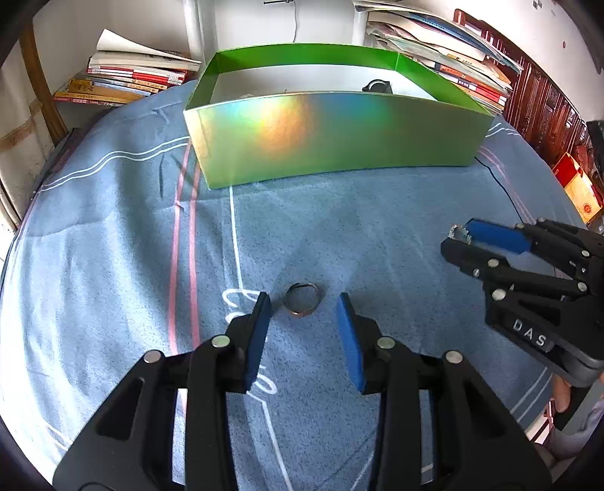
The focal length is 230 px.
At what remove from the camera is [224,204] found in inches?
6.62

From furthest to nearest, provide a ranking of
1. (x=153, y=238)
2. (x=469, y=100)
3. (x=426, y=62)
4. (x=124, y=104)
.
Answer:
(x=124, y=104)
(x=426, y=62)
(x=469, y=100)
(x=153, y=238)

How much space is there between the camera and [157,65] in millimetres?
255

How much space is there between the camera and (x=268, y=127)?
138 millimetres

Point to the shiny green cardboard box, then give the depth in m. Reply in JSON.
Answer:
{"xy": [332, 136], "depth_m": 0.154}

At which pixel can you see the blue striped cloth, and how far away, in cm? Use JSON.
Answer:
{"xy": [113, 234], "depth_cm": 14.8}

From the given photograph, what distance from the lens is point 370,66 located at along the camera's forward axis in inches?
10.61

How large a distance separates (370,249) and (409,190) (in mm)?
73

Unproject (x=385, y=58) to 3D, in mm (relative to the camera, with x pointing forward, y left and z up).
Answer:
(258, -128, 278)

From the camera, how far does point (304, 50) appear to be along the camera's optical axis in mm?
238

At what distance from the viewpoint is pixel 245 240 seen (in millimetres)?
152

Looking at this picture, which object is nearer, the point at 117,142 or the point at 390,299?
the point at 390,299

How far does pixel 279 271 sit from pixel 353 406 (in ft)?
0.299

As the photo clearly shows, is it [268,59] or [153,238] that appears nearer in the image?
[153,238]

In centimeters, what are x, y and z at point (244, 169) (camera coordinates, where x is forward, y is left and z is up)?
(16.5, 4.3, 5.2)

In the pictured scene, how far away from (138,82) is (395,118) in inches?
16.97

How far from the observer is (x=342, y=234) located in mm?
156

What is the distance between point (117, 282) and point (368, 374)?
0.171m

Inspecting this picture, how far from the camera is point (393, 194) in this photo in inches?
6.99

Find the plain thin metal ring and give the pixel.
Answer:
(303, 299)
